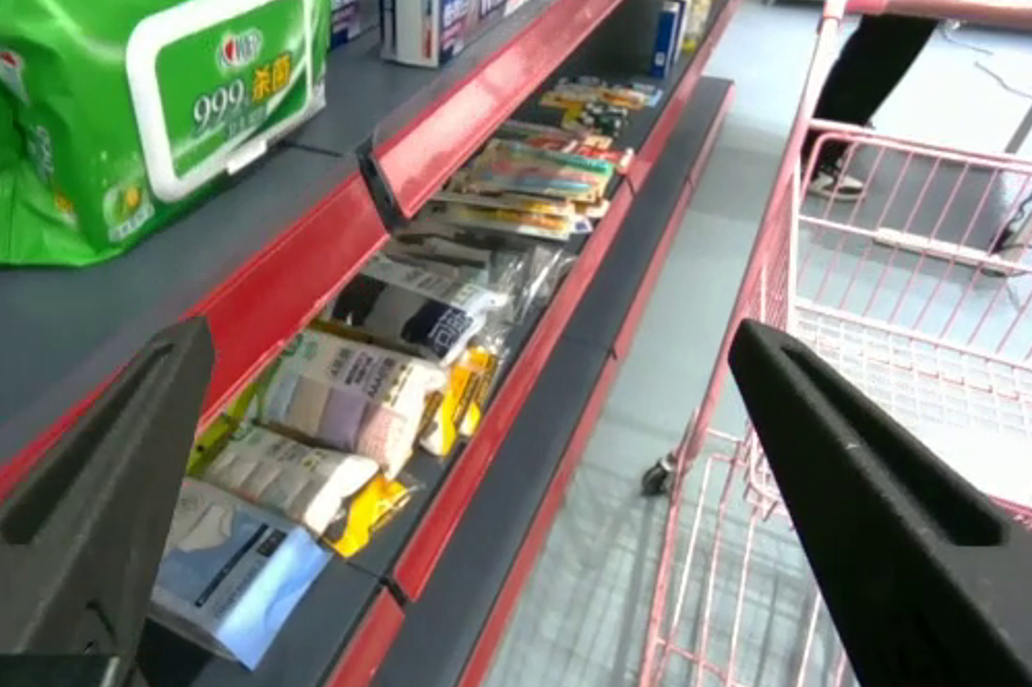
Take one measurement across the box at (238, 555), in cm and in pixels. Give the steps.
Actual span ≈ 12.5 cm
Opposite edges: (197, 641), (262, 509)
Apparent span = √((262 − 197)² + (641 − 509)²) = 147 px
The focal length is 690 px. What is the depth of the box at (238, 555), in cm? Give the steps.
Distance from the camera = focal length × actual span ÷ apparent span = 690 × 12.5 ÷ 147 = 58.7 cm
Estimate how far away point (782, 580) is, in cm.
118.5
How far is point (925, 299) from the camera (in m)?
1.70
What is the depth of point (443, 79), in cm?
41.8
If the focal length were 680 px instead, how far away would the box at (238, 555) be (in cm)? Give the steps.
Distance from the camera = focal length × actual span ÷ apparent span = 680 × 12.5 ÷ 147 = 57.8 cm
